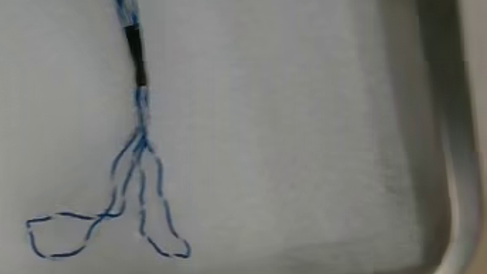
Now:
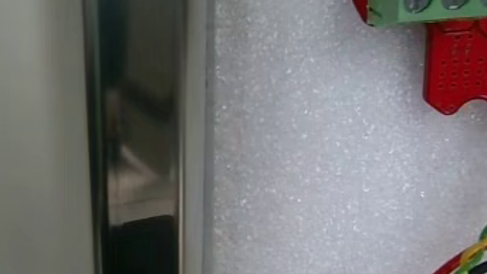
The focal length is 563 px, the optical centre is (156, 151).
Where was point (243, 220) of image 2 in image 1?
out of view
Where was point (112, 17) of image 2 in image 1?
out of view
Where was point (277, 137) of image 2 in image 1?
out of view
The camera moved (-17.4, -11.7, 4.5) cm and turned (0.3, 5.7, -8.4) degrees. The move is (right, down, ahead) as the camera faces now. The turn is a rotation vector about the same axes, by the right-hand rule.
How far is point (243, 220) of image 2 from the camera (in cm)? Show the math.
Match in image 1: out of view, so can't triangulate
Depth by eye: about 10.4 cm
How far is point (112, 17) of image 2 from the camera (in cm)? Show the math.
Match in image 1: out of view, so can't triangulate
Depth by eye: about 6.8 cm
